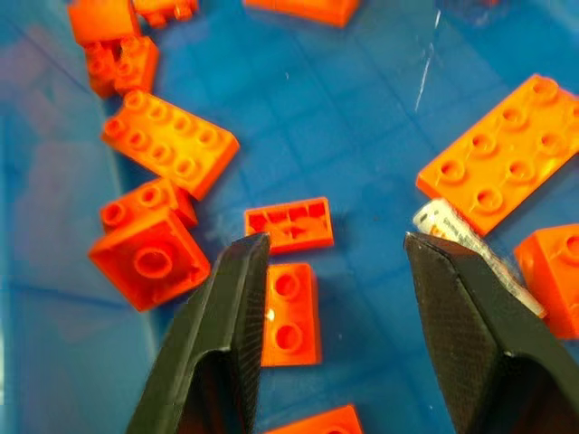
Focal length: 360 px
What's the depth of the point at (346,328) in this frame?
about 5.0 in
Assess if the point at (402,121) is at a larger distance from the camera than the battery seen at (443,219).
yes
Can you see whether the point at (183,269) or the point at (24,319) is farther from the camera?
the point at (183,269)
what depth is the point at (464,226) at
about 4.8 in
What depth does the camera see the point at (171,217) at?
about 5.0 in
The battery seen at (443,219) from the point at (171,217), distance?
about 3.8 in
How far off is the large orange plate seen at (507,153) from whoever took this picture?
about 5.3 in
